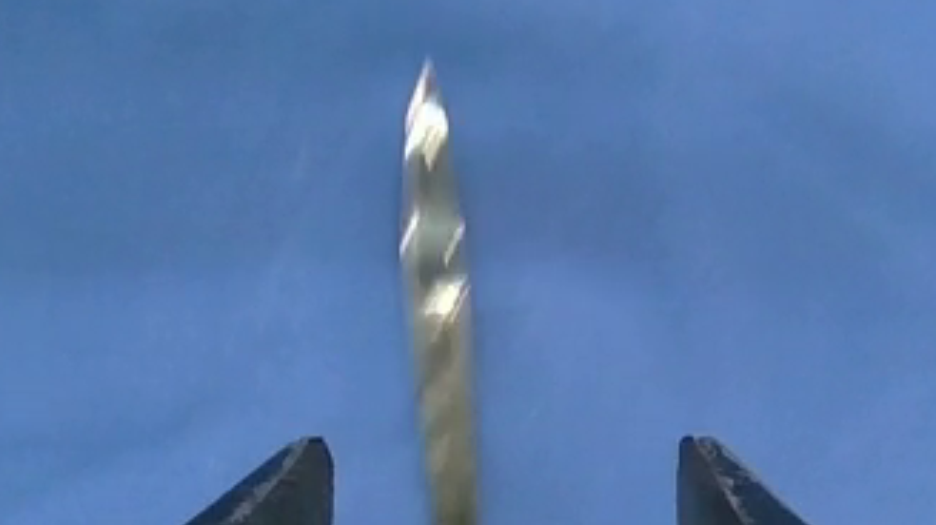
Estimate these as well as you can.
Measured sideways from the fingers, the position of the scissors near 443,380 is 1.7 centimeters left.
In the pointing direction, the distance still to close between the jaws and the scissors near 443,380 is 5.4 centimeters.
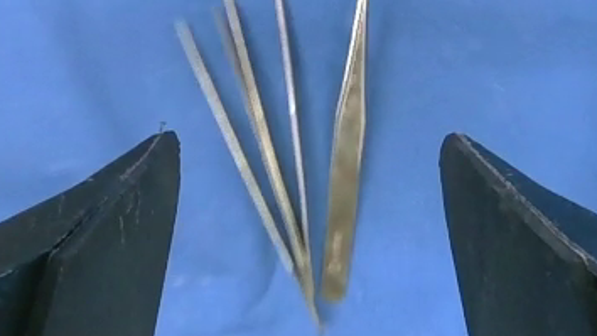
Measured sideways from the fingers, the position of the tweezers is 1.2 centimeters right.
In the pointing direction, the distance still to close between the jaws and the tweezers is 5.1 centimeters.
